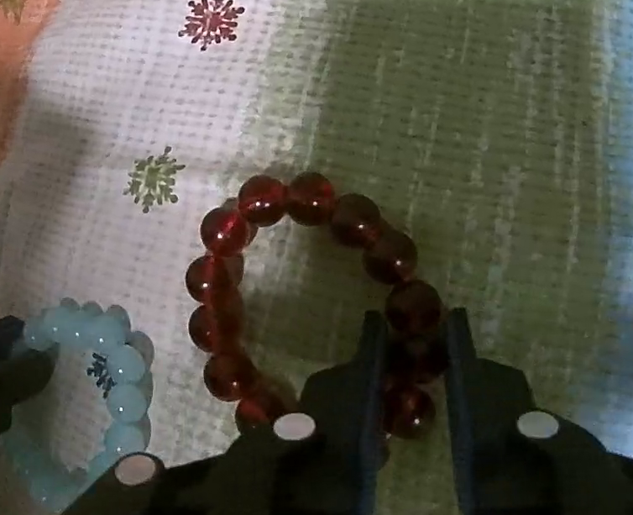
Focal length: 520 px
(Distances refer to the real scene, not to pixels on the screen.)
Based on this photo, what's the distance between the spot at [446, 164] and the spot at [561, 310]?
0.048 metres
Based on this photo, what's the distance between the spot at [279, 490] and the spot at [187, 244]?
0.089 metres
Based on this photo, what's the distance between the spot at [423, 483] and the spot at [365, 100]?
0.104 metres
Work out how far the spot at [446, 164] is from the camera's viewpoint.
Approximately 0.131 metres.
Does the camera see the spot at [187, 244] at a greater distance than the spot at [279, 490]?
Yes.
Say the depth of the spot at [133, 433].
That's 0.138 metres.
